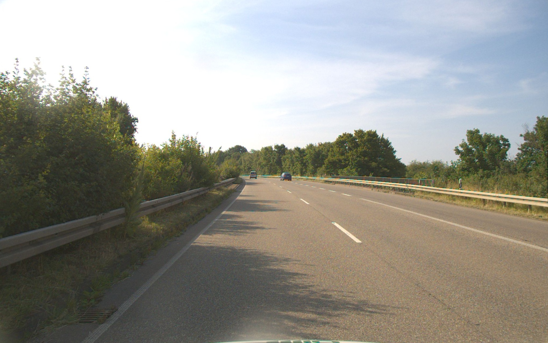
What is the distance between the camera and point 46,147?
5.62 m

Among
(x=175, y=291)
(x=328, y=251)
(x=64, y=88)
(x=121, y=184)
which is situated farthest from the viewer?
(x=328, y=251)

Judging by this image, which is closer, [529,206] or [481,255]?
[481,255]

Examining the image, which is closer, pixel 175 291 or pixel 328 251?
pixel 175 291

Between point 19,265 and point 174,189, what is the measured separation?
8.12 m

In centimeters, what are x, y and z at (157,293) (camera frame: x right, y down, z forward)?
(-155, 151, 589)

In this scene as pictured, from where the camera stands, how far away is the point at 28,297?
477cm

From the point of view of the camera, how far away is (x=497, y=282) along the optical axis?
655 centimetres

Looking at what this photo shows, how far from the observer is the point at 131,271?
23.1ft

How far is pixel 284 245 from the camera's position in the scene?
31.6 ft

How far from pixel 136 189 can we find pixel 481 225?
405 inches

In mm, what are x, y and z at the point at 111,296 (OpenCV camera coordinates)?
(-2067, 1511, 5715)

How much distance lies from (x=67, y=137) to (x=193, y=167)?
13301 mm

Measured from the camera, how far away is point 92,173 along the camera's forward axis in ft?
22.5

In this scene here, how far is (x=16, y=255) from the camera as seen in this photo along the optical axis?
5.00 meters

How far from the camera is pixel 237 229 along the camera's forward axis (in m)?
12.4

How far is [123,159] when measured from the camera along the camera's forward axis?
285 inches

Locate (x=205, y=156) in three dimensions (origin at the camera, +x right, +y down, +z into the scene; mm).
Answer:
(-3343, -551, 21161)

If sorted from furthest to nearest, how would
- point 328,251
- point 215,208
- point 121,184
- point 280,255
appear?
1. point 215,208
2. point 328,251
3. point 280,255
4. point 121,184

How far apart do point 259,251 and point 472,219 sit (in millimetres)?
9795

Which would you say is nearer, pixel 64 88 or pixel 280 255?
pixel 64 88

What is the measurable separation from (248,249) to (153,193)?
13.5ft

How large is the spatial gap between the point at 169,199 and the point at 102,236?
5.02 metres
